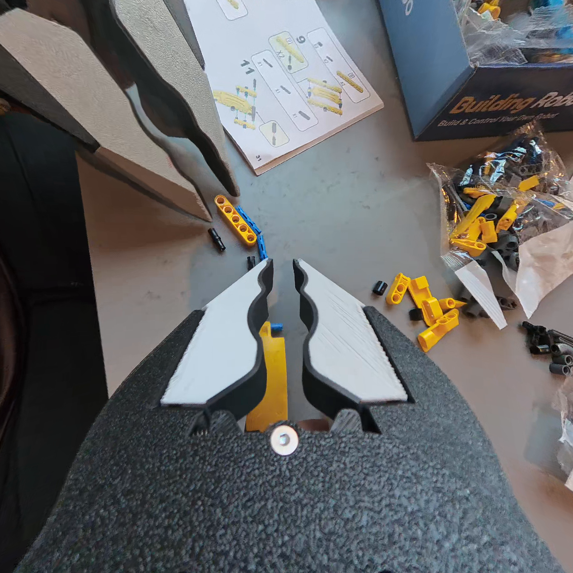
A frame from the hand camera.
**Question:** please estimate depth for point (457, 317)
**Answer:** 168 millimetres

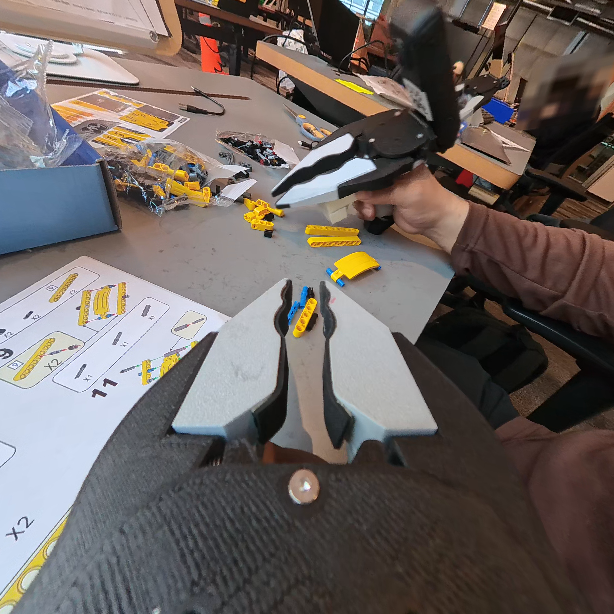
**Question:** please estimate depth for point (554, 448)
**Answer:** 219 millimetres

